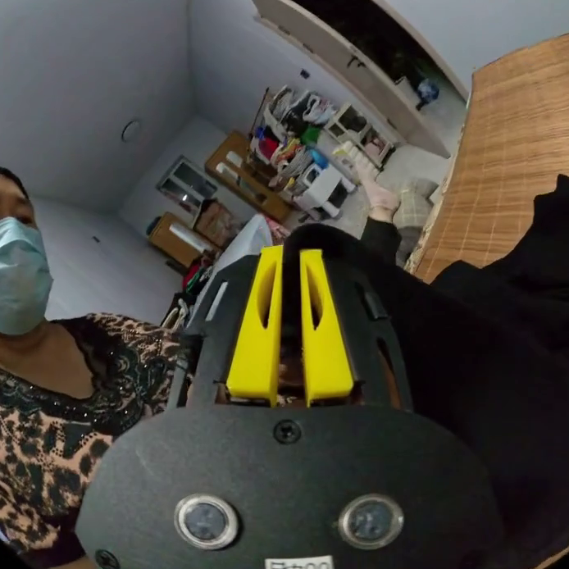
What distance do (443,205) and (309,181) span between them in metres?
2.606

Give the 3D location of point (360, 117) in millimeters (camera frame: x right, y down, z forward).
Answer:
(1012, -2219, 2465)

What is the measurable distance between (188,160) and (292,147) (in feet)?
13.477

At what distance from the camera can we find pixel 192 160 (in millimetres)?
5474

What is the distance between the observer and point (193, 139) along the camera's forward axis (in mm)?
5340

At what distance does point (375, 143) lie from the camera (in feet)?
8.594

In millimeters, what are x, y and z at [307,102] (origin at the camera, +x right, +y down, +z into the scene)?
(302, -2487, 2540)

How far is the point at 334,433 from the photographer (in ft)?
0.160

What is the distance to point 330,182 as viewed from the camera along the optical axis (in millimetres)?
2984

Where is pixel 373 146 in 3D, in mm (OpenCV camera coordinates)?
(1212, -1862, 2626)

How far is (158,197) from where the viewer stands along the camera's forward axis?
5.516 metres

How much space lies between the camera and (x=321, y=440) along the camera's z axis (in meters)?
0.048

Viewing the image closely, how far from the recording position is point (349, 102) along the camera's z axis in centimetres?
236.8

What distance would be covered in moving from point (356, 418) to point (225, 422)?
0.106 ft

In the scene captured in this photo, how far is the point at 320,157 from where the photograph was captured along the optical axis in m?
2.868
